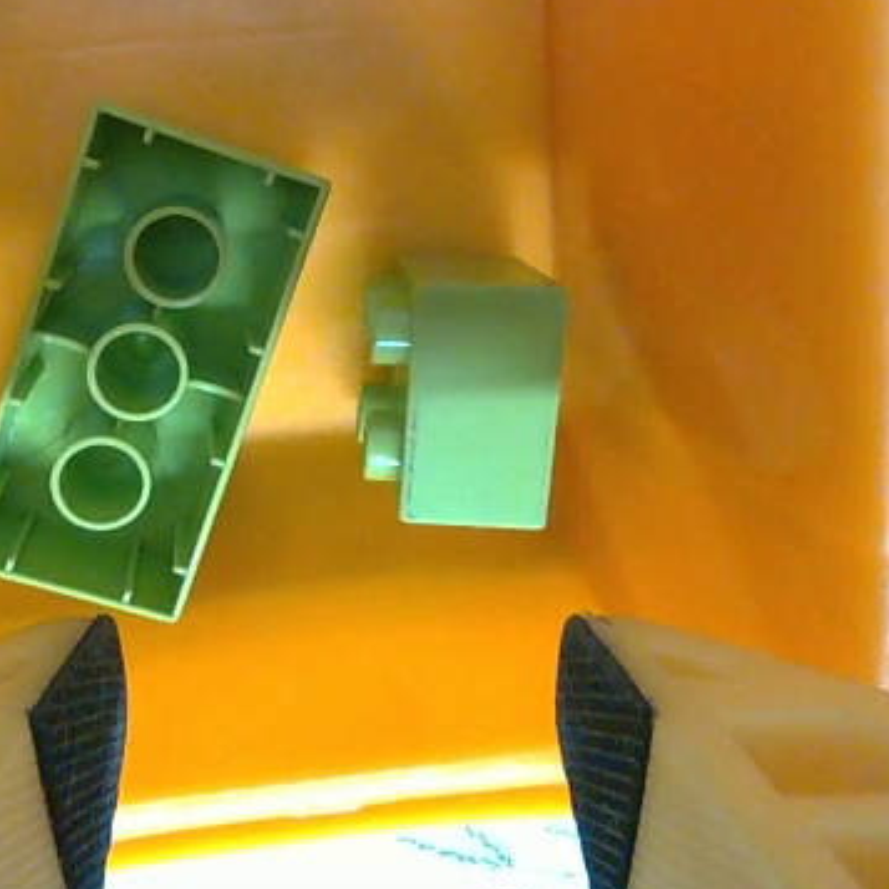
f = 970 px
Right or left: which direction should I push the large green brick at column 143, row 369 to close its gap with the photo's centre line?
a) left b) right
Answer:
b
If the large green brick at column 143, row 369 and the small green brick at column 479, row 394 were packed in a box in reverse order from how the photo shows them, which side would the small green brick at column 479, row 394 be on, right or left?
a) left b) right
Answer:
a
